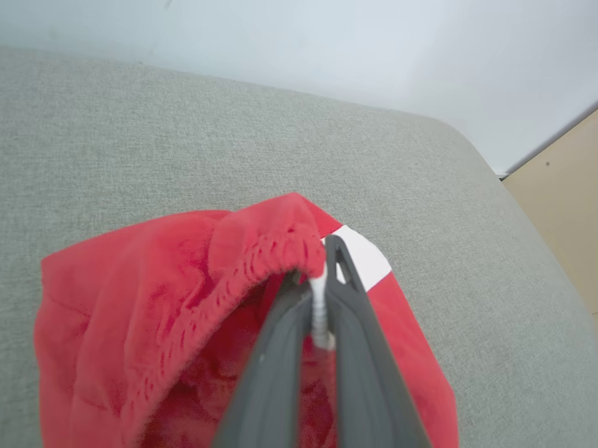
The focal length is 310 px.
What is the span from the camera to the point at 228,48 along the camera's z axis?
433 mm

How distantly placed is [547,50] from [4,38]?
966 mm

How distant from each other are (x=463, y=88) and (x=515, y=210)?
13.85 inches

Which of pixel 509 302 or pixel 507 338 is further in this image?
pixel 509 302

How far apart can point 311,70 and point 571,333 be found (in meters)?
0.530

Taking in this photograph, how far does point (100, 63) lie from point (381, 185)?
0.894 feet

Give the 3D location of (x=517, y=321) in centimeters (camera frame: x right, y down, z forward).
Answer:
(23.0, 10.2, 29.5)

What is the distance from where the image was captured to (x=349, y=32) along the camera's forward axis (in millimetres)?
473

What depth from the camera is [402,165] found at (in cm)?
35.8

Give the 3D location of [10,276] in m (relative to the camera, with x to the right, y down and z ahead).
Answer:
(-0.134, 0.024, 0.139)

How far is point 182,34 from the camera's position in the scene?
1.308 ft

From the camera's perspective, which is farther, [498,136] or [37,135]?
[498,136]

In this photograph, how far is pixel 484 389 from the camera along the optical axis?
23.0 cm

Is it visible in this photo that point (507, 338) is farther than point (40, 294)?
Yes

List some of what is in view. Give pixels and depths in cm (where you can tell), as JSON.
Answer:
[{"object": "garment", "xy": [135, 299]}, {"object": "worktop", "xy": [104, 124], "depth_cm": 21.4}]

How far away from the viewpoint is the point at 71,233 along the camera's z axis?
16.1 centimetres

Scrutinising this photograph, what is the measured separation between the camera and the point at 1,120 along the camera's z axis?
0.184m

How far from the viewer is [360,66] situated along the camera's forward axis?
53.2 cm
